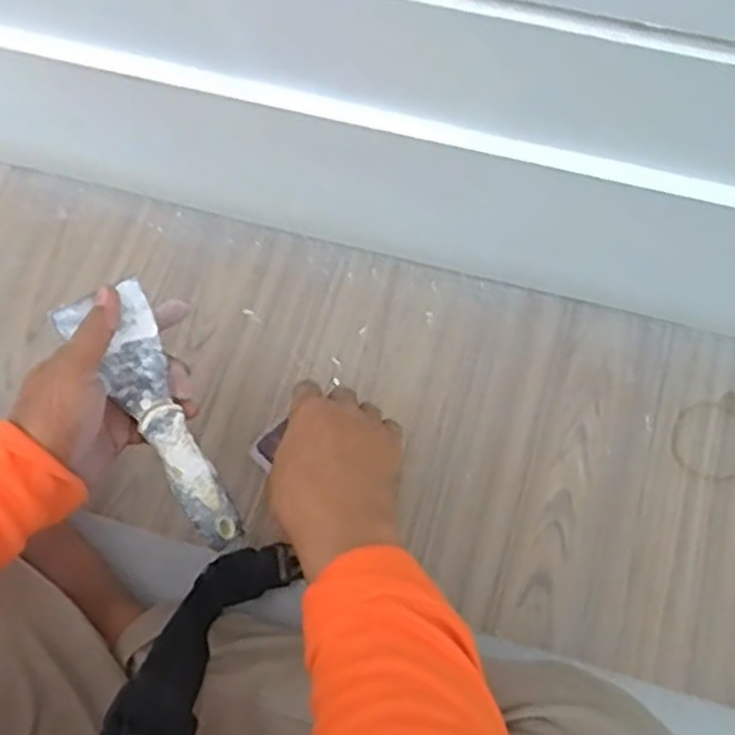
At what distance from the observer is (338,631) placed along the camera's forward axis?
39.3 centimetres

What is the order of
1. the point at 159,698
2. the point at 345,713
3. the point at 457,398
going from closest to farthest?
the point at 345,713 < the point at 159,698 < the point at 457,398

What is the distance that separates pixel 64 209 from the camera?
2.380ft

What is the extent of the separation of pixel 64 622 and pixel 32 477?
0.115 meters

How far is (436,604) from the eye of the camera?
404 mm

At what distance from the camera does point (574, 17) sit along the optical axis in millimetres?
420

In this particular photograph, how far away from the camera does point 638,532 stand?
1.996ft

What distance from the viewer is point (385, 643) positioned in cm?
38.2

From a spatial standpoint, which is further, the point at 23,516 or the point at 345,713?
the point at 23,516

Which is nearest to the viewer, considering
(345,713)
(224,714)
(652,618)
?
(345,713)

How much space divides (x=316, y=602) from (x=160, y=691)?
0.106m

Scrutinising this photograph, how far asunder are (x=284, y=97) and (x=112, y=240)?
0.247 m

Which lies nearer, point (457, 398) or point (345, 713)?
point (345, 713)

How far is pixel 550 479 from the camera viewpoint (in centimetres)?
62.4

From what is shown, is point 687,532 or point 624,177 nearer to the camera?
point 624,177

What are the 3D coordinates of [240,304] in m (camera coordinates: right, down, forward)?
(-0.112, -0.055, 0.685)

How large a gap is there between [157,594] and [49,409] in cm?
19.9

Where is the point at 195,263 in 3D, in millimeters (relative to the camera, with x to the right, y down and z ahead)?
(-155, -94, 700)

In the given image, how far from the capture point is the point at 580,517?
2.021ft

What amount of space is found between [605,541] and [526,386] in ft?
0.451

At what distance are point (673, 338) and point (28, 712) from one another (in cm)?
55.0

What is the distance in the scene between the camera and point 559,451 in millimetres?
632

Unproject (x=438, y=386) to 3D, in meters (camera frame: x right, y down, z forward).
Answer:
(0.060, 0.016, 0.654)
